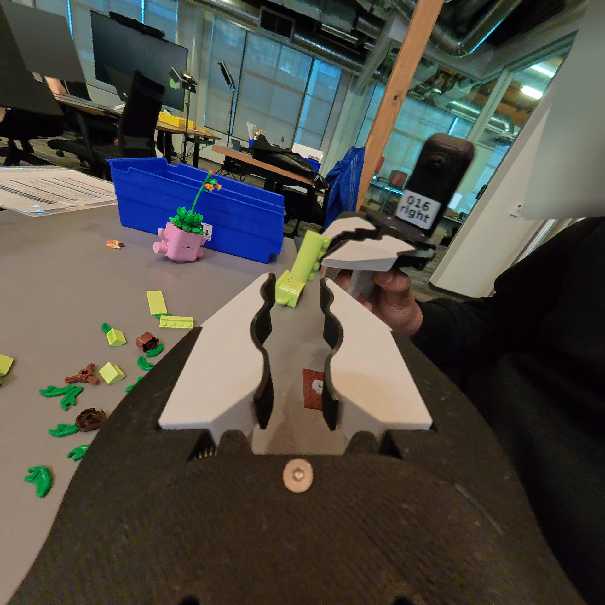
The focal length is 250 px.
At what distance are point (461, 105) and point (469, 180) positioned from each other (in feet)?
5.132

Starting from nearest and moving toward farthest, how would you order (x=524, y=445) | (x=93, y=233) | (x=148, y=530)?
1. (x=148, y=530)
2. (x=524, y=445)
3. (x=93, y=233)

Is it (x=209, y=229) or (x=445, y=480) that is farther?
(x=209, y=229)

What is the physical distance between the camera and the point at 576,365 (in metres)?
0.226

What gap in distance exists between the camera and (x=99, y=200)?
512mm

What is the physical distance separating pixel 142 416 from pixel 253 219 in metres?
0.421

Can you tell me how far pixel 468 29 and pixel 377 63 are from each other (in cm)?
130.7

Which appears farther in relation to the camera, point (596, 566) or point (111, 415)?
point (596, 566)

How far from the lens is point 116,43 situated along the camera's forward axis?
4328 mm

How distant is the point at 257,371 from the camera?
0.252ft

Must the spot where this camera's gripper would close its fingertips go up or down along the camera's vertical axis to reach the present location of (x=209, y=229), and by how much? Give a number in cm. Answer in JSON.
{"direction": "up", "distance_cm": 11.7}

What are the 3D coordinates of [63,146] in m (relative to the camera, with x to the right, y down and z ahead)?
(-1.650, -1.072, 1.750)

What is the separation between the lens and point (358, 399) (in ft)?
0.227

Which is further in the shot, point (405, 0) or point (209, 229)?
point (405, 0)

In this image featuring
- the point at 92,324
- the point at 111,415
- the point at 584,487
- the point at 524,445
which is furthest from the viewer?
the point at 92,324

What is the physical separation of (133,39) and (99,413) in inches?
265.06

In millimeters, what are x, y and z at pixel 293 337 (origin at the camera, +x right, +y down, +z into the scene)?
(-12, 45, 326)

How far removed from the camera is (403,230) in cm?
24.5

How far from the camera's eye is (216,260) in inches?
17.67

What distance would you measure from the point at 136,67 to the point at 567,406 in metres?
6.771

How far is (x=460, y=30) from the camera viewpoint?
2.993m

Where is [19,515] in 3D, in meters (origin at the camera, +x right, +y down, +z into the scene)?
(-0.144, 0.108, 0.129)

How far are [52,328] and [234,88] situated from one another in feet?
17.494

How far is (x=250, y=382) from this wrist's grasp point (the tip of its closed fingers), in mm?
89

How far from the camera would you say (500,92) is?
3.048 metres

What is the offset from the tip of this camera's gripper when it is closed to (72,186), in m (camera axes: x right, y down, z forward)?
(-0.482, -0.230, 0.380)

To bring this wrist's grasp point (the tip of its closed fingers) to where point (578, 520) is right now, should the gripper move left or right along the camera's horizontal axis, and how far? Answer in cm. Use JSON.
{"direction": "right", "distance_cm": 17.7}
